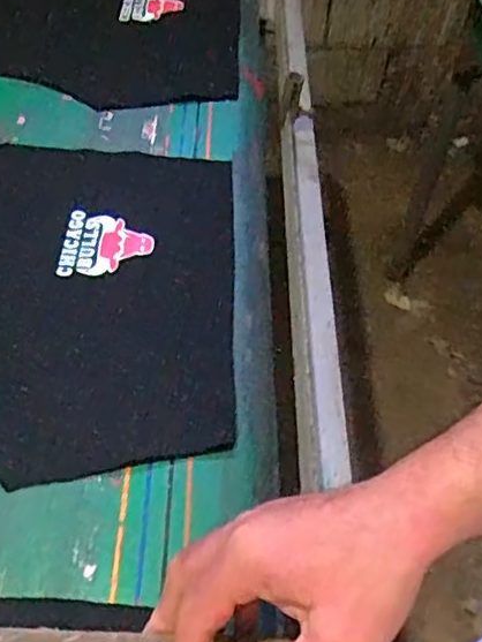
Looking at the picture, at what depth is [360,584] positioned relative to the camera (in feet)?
1.144

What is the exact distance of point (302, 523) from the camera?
369 millimetres

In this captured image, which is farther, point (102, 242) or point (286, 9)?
point (286, 9)

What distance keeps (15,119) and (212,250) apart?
0.284m

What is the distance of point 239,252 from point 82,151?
206 mm

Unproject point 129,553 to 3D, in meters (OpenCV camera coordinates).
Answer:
(-0.077, 0.158, 0.495)

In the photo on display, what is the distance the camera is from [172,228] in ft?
2.172

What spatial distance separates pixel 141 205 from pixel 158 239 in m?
0.044

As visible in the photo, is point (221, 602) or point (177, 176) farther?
point (177, 176)

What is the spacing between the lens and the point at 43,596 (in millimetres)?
471

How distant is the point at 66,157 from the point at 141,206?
106mm

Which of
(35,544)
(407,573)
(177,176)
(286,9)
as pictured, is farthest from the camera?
(286,9)

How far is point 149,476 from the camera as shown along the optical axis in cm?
52.4

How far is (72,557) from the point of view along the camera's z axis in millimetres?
488

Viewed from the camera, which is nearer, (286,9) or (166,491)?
(166,491)

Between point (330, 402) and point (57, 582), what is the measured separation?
0.812ft

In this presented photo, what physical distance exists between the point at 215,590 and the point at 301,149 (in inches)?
20.99

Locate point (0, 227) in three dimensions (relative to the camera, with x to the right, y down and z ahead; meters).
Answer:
(-0.231, -0.090, 0.640)

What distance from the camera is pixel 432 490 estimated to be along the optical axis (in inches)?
14.79

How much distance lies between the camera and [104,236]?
2.131ft

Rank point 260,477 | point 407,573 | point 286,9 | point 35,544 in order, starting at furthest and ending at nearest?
point 286,9, point 260,477, point 35,544, point 407,573

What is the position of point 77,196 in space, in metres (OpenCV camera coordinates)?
(-0.164, -0.126, 0.669)

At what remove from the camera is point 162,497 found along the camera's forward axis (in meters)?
0.519
